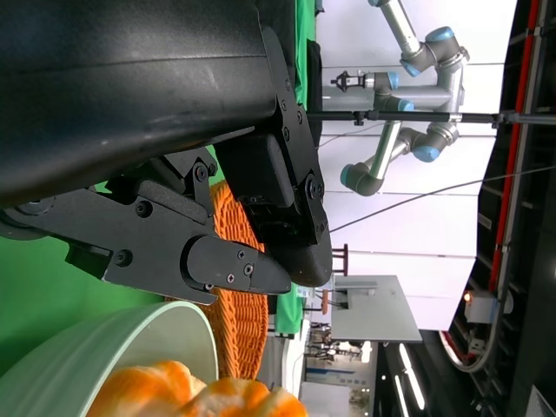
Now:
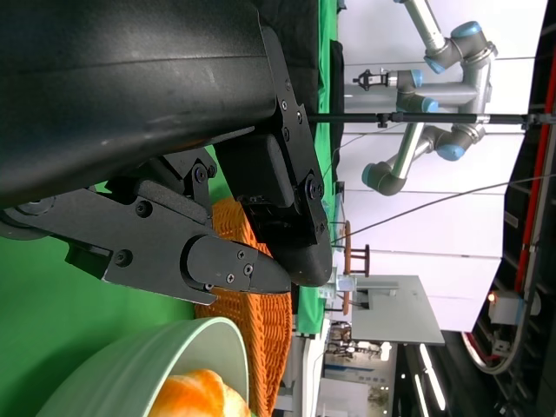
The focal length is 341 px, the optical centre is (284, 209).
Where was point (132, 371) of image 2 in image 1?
[82, 353]
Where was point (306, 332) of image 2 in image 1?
[285, 332]
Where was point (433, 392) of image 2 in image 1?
[413, 392]
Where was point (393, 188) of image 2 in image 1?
[370, 188]
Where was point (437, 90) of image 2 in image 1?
[413, 93]
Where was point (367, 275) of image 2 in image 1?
[345, 275]
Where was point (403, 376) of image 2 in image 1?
[383, 377]
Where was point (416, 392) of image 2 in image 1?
[396, 392]
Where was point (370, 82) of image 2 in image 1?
[348, 83]
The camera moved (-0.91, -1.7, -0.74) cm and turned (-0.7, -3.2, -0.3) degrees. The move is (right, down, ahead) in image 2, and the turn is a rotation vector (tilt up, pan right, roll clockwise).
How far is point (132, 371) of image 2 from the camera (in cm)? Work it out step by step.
Same point in image 1: (82, 353)
Lens distortion: small
With the camera's turn undone = (82, 353) rotated by (0.7, 3.2, 0.3) degrees = (107, 343)
Parallax in y = 343 - 371 = -28 px
Pixels from centre = 343 - 209 = 134 px
Depth = (focal length * move down - pixels from centre * move ahead) / parallax = (341 * (-1.7) - 134 * (-0.74)) / (-28) = (-579.7 - (-99.16)) / (-28) = -480.54 / (-28) = 17.2 cm
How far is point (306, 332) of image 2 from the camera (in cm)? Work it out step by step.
Same point in image 1: (285, 332)
Lens distortion: small
With the camera's turn undone = (285, 332) rotated by (0.7, 3.2, 0.3) degrees = (303, 328)
Parallax in y = 328 - 332 = -4 px, too small to triangulate
Depth ≈ 108.9 cm
